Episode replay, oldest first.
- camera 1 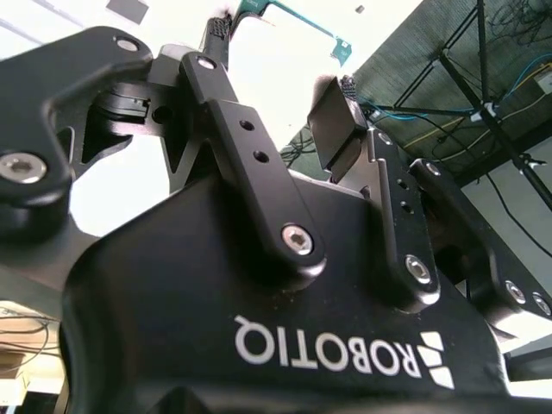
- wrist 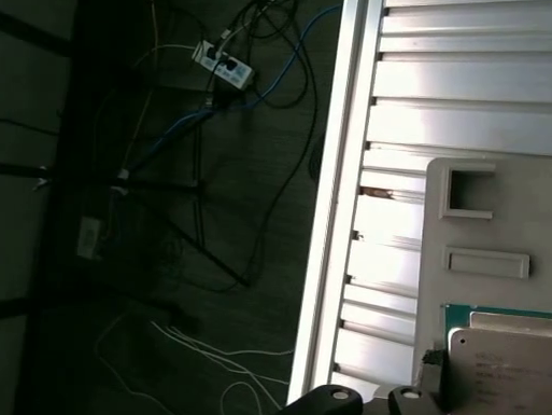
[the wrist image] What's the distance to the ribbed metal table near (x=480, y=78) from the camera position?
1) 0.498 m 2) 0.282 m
2)

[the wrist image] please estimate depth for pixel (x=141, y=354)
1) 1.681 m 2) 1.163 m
2)

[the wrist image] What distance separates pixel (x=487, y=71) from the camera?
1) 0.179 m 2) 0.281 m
2)

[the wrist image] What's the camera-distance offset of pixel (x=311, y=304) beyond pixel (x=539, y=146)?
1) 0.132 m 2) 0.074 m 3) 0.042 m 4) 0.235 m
3)

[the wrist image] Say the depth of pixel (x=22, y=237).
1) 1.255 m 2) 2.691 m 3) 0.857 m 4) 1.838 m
1)

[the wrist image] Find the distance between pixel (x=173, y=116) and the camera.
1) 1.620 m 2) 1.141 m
2)

